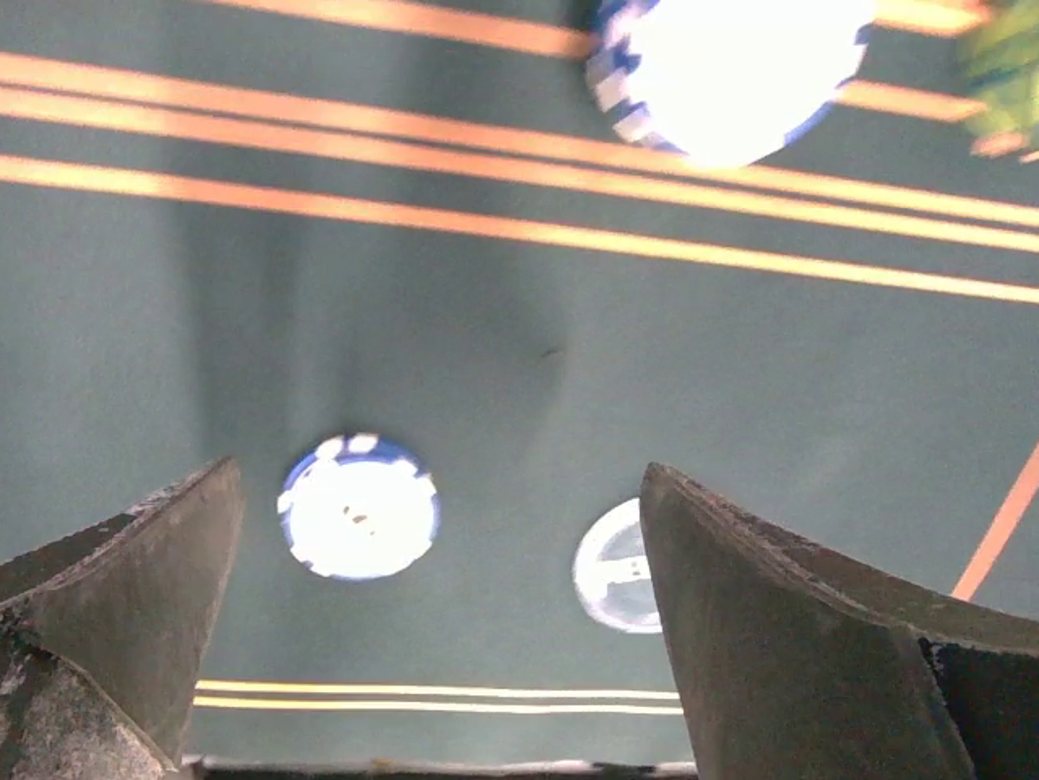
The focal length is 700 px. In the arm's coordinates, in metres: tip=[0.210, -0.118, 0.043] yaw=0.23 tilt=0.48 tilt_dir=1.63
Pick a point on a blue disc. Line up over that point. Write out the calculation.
Blue disc: pixel (359, 494)
Where the gripper would land: (428, 408)
Gap right in the image ≈ -0.019 m
Gap up in the image ≈ -0.018 m
Image right, in the arm's axes = (cos(yaw), sin(yaw)) = (cos(0.23), sin(0.23)) = (0.974, 0.228)
Image up, in the arm's axes = (-sin(yaw), cos(yaw)) = (-0.228, 0.974)
Move = gap right × image right + gap up × image up = -0.019 × (0.974, 0.228) + (-0.018) × (-0.228, 0.974) = (-0.014, -0.022) m
Target = tip + move = (0.210, -0.118) + (-0.014, -0.022) = (0.196, -0.140) m
Length of the move = √((-0.014)² + (-0.022)²) = 0.026 m
Lined up to begin with (within 0.02 m)? 0.026 ≥ 0.02, so no
